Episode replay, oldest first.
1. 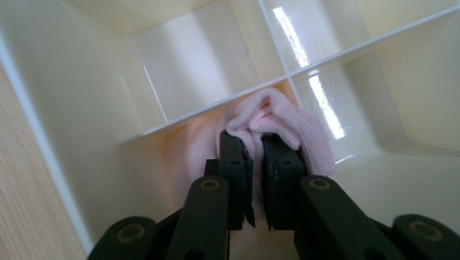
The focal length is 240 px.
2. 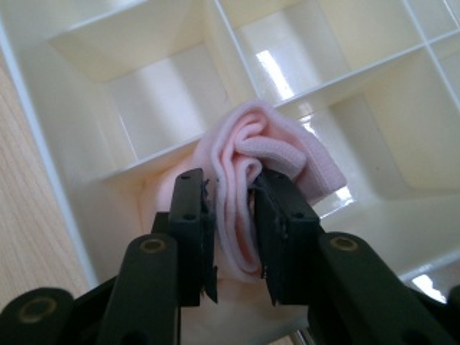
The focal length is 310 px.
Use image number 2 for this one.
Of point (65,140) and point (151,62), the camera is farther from point (151,62).
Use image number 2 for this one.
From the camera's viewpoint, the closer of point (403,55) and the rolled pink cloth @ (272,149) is the rolled pink cloth @ (272,149).
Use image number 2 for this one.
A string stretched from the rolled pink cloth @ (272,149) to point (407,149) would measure 10 cm.
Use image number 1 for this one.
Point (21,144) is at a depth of 13 cm.
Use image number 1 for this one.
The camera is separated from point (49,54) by 7 cm.
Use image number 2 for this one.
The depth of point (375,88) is 15 cm.
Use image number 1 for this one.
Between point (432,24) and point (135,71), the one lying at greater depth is point (135,71).
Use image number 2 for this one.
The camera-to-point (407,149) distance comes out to 15 cm.
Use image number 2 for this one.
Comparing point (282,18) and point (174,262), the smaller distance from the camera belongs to point (174,262).
